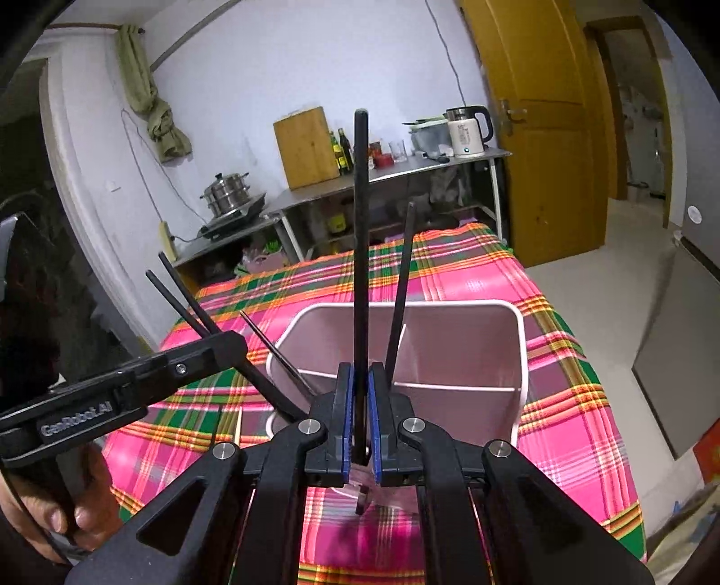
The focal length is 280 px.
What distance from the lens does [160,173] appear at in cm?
121.4

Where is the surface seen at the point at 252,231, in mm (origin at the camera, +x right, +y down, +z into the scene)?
(-487, -333, 1200)

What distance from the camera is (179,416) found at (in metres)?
0.335

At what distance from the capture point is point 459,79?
3.713 ft

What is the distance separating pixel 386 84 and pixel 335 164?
1.890ft

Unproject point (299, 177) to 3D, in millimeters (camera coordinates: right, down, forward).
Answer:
(-336, -719, 1466)

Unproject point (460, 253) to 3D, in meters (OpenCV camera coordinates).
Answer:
(0.184, -0.088, 0.467)

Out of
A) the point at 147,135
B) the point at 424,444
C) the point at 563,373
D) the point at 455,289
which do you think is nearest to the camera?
the point at 424,444

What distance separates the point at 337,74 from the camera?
1155mm

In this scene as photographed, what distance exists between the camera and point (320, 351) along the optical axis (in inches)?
8.21

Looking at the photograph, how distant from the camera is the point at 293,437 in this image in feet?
0.242

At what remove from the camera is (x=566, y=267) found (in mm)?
1327

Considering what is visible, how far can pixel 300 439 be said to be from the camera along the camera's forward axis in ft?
0.239

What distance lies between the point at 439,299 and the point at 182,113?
1899 millimetres

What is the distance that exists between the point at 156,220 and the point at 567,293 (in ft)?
7.432

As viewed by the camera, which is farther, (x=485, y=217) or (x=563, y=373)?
(x=485, y=217)

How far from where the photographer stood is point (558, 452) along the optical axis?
0.526 ft

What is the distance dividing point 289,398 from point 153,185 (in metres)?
1.665

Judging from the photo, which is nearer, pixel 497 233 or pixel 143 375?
pixel 143 375

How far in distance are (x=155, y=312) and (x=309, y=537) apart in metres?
1.441

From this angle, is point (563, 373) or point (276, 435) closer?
point (276, 435)

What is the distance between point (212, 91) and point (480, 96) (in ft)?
5.292

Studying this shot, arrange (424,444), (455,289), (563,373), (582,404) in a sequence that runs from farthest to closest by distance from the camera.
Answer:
(455,289) → (563,373) → (582,404) → (424,444)
